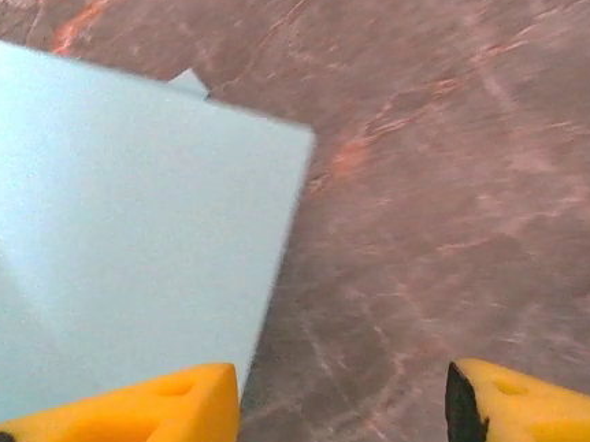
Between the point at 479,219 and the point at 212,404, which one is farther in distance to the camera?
the point at 479,219

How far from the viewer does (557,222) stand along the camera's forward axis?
0.613ft

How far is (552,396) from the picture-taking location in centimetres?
7.5

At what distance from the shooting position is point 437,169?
0.626ft

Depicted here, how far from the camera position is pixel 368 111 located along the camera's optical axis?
195 mm

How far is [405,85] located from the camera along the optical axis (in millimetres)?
195

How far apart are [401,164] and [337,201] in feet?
0.088

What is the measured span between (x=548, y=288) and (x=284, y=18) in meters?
0.137

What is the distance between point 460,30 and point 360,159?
0.064m

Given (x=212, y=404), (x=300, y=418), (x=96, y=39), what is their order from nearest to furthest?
(x=212, y=404), (x=300, y=418), (x=96, y=39)

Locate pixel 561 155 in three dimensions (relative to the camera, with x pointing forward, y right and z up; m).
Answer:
(0.190, 0.098, 0.024)

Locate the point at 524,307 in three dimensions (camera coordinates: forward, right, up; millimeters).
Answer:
(183, 80, -30)

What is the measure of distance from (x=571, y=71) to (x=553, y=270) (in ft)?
0.248

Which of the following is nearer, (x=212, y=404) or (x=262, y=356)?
(x=212, y=404)

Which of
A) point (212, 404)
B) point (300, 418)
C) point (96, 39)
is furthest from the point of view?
point (96, 39)

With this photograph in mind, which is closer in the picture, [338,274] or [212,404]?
[212,404]

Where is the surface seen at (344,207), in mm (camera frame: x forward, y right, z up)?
(190, 18, 5)

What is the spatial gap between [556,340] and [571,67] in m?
0.101

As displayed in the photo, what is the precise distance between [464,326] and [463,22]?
0.370ft

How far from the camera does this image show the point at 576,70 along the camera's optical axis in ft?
0.636

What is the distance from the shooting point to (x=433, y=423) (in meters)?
0.180

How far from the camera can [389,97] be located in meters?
0.195

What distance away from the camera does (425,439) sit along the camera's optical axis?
0.588 feet
